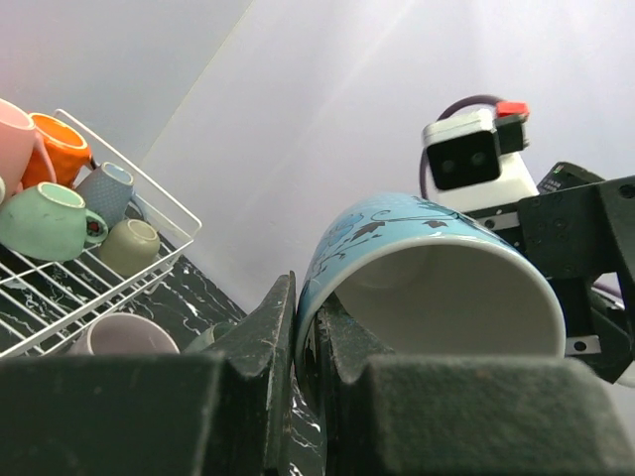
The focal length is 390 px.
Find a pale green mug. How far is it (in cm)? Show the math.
Pixel: (47, 223)
Edges: (54, 183), (54, 261)
Span in pixels = 261 − 183 = 78 px
True span ≈ 8.5 cm
Distance from the camera = focal length × true span ÷ span in pixels = 390 × 8.5 ÷ 78 = 42.5 cm
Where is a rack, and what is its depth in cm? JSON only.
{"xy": [54, 299], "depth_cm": 39.8}
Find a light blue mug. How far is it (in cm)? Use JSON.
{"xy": [424, 277], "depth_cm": 18.6}
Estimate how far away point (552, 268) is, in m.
0.22
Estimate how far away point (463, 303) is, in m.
0.16
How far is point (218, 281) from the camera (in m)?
0.74
